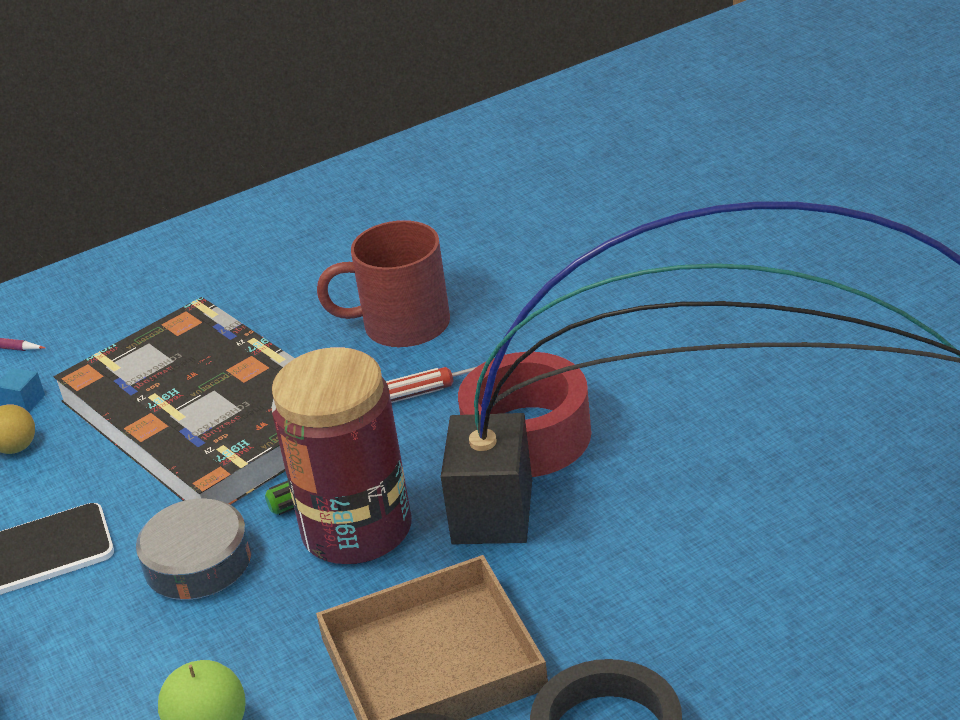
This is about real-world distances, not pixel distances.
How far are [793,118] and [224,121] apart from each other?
188.9 cm

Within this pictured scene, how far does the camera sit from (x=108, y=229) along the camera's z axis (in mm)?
3120

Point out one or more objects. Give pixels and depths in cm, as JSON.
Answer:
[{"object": "jar", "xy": [341, 455], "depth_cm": 120.7}, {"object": "can", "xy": [193, 549], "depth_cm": 126.0}]

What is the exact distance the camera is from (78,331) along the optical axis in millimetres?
1578

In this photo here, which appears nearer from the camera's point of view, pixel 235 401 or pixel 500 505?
pixel 500 505

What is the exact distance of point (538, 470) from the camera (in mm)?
1335

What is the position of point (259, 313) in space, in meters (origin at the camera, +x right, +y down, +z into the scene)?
(-0.210, -0.044, 1.570)

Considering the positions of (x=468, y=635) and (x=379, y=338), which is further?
(x=379, y=338)

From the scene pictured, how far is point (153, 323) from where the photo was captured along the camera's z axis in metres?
1.524

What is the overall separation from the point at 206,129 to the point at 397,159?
5.612 ft

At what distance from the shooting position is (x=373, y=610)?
121.7 cm

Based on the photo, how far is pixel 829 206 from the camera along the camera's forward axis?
1159mm

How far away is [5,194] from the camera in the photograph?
3272mm

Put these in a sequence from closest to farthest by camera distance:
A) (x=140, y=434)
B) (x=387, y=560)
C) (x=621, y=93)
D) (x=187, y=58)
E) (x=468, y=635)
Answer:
1. (x=468, y=635)
2. (x=387, y=560)
3. (x=140, y=434)
4. (x=621, y=93)
5. (x=187, y=58)

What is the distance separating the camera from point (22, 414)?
142.0 cm

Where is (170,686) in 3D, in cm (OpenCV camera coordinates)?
(-21.1, 22.3, 112.6)

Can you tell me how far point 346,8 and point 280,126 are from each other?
55.0cm

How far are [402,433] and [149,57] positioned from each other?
2513mm
